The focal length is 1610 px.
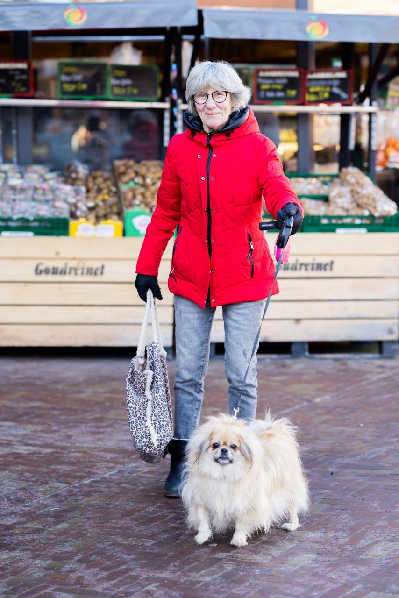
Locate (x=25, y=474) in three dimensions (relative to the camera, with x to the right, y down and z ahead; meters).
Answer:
(-1.01, 1.03, 9.39)

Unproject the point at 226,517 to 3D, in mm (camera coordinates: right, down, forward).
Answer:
(120, 979, 7219)

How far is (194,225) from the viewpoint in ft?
26.7

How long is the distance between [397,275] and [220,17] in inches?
130

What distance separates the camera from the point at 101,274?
51.6ft

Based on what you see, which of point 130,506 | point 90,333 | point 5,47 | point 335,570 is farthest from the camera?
point 5,47

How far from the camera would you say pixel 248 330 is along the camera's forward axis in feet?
26.6

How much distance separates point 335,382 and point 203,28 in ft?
12.5

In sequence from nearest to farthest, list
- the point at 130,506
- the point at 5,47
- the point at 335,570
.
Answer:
the point at 335,570, the point at 130,506, the point at 5,47

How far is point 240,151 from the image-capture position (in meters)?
7.86

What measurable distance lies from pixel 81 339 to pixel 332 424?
195 inches

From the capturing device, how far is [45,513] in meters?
8.20

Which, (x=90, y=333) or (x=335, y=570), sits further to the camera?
(x=90, y=333)

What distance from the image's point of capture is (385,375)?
14828mm

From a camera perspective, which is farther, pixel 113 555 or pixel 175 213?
pixel 175 213

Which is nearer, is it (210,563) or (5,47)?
(210,563)

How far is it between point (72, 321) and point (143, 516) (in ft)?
25.9

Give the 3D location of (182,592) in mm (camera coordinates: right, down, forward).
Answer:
(-67, 1160, 6363)

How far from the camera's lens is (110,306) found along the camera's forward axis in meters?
15.9

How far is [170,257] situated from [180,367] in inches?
276

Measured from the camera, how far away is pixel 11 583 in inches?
258

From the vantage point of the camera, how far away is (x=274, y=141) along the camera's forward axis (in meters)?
19.5

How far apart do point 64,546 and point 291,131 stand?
12763 mm
